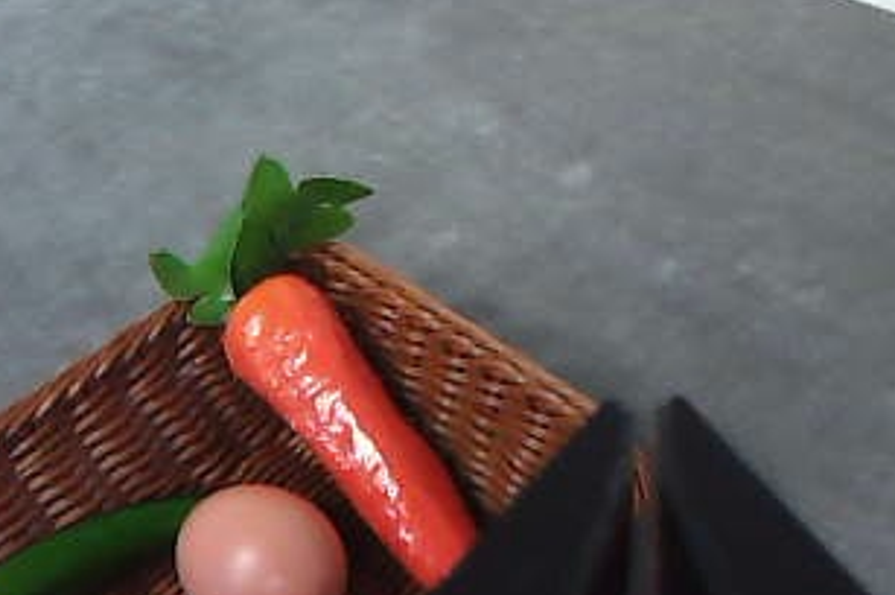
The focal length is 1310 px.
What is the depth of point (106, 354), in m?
0.46
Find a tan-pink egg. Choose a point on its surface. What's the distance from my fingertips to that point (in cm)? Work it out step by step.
Where the fingertips would meet: pixel (648, 437), depth ≈ 12.3 cm
Tan-pink egg: pixel (260, 561), depth ≈ 39.9 cm
Forward = object depth - fingertip depth = 39.9 - 12.3 = 27.6 cm
Right of the fingertips ≈ -11.5 cm
Down from the fingertips ≈ 10.3 cm
Distance = sqrt(forward^2 + right^2 + down^2) = sqrt(27.6^2 + (-11.5)^2 + 10.3^2) = 31.6 cm
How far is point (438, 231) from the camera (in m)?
0.60
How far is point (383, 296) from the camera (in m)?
0.47
